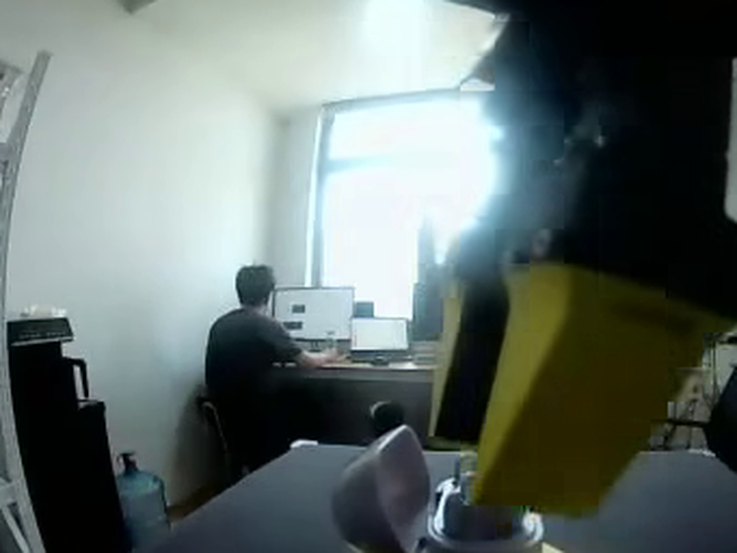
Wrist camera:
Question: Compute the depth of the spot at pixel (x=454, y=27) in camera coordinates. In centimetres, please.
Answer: Roughly 241.3 centimetres from the viewpoint.

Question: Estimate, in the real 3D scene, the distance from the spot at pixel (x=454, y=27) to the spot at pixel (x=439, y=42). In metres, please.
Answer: Close to 0.172 metres.

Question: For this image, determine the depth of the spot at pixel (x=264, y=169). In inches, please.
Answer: Approximately 128.1 inches.

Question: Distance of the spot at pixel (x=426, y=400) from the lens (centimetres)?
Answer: Depth: 217.3 centimetres.

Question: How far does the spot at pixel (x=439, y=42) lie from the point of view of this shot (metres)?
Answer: Its depth is about 2.570 metres.

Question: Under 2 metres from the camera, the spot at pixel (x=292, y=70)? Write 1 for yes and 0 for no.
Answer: 0

